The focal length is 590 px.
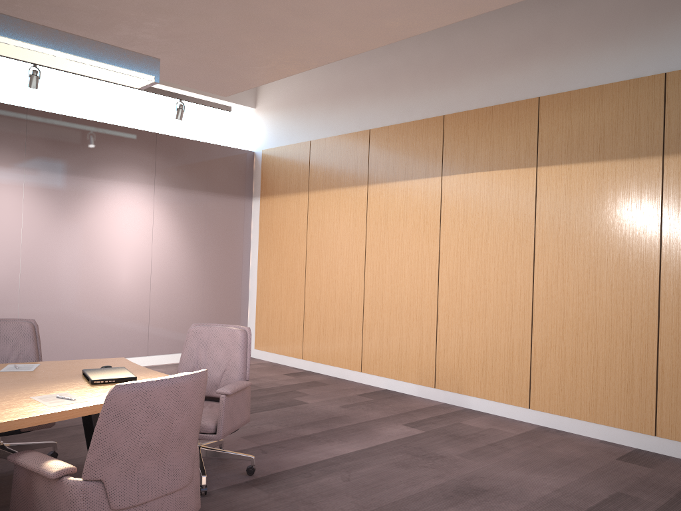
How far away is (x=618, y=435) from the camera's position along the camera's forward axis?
4.91 meters

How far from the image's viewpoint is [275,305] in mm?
8272

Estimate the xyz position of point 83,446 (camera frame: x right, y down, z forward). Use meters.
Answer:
(-1.90, 1.41, 4.35)

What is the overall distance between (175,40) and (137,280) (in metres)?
3.83

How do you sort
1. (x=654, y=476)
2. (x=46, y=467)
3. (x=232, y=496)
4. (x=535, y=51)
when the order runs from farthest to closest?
1. (x=535, y=51)
2. (x=654, y=476)
3. (x=232, y=496)
4. (x=46, y=467)

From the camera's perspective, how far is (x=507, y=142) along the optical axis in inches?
226

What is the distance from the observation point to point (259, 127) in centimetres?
872

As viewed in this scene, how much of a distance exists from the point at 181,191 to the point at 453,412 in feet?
15.1

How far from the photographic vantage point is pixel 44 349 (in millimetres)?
6790

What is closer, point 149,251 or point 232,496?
point 232,496

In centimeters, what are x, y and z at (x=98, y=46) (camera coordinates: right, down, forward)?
(-127, -110, 310)

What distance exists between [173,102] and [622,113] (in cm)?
580

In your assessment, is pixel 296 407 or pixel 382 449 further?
pixel 296 407

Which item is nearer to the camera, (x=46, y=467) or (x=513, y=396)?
(x=46, y=467)

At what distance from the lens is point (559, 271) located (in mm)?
5315

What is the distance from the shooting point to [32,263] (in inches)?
263

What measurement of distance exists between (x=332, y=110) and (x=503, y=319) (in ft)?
11.6

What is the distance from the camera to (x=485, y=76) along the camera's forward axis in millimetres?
5953

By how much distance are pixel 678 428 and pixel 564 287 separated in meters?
1.41

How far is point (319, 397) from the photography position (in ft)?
20.4

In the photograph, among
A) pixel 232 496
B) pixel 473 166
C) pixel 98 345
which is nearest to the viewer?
pixel 232 496

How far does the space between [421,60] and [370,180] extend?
1465mm

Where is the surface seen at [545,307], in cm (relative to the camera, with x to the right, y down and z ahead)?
(188, 47, 540)
